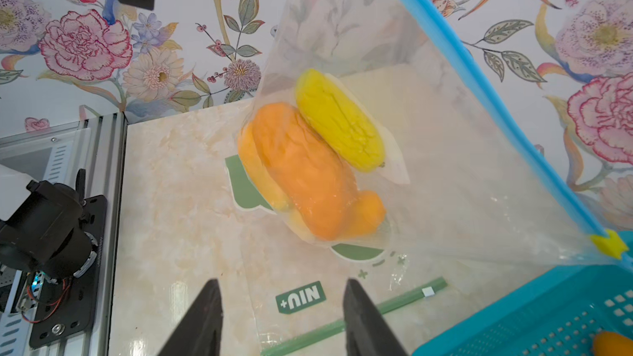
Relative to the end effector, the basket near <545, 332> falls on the right.
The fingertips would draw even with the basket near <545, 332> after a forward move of 15 cm.
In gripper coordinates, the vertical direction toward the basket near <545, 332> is down.
